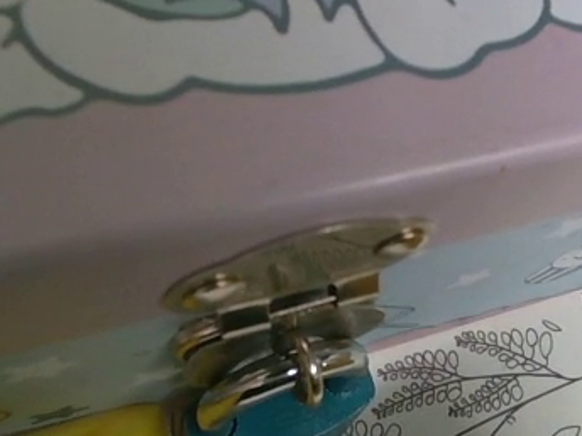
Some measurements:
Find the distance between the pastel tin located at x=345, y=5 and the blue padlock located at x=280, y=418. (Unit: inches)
2.3 inches.
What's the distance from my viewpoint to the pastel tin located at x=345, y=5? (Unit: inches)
2.3 inches.
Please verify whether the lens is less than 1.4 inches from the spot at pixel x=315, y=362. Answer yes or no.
No.
